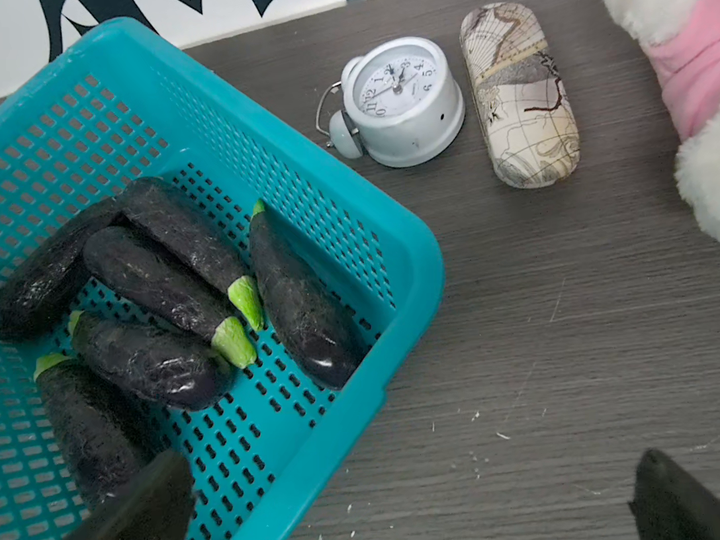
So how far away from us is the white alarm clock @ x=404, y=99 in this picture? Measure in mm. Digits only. 325
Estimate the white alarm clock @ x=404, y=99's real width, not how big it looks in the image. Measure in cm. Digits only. 9.7
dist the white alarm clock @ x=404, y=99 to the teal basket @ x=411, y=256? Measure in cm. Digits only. 15.8
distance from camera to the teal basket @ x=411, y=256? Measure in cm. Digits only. 20.0
